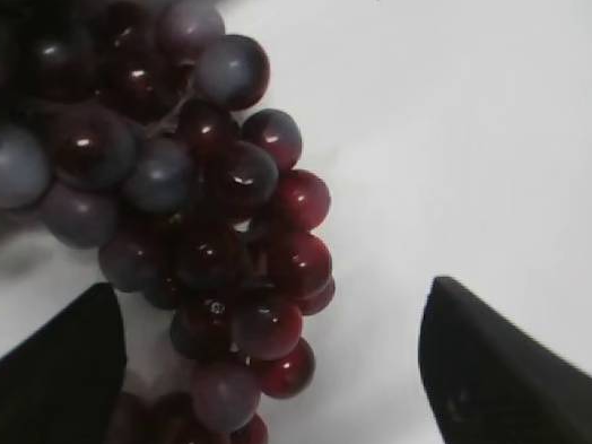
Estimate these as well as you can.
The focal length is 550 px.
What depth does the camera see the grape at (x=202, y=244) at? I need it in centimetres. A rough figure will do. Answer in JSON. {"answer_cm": 12}
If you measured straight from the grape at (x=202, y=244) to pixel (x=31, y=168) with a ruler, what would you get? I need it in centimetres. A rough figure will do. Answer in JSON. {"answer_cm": 4}
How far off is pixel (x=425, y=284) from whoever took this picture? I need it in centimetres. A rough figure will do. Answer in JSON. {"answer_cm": 18}
